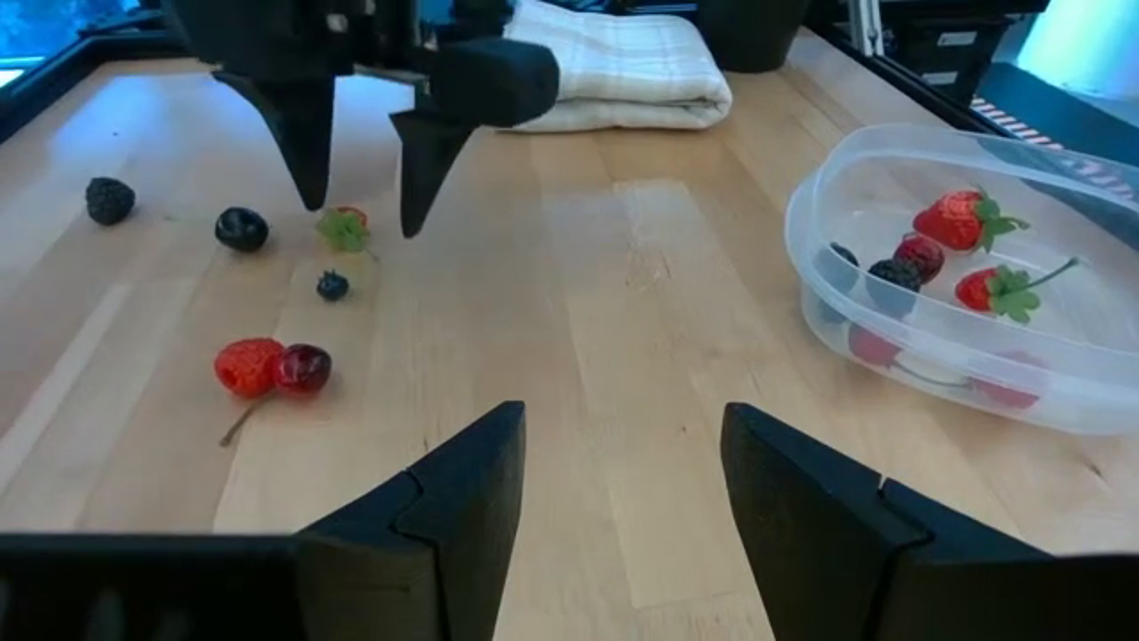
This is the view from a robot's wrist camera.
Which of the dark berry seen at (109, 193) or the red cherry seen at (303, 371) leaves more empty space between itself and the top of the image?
The red cherry.

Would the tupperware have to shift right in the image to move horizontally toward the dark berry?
No.

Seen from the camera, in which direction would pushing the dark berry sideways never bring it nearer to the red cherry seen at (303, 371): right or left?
Left.

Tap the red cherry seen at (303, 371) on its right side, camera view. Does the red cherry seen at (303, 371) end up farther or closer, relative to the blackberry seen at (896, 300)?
Farther.

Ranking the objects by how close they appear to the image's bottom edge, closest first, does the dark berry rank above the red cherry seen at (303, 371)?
No.

